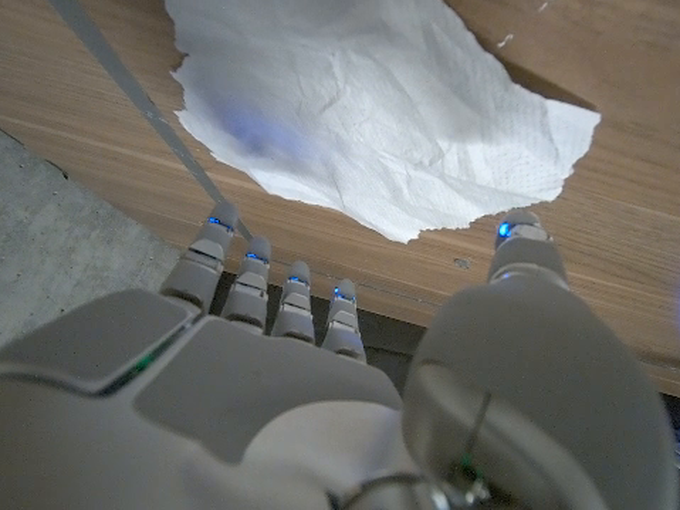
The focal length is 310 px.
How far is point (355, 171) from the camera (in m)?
0.216
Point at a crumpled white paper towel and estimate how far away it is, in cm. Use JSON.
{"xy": [364, 104], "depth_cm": 15.9}
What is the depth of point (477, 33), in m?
0.117
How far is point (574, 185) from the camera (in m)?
0.178
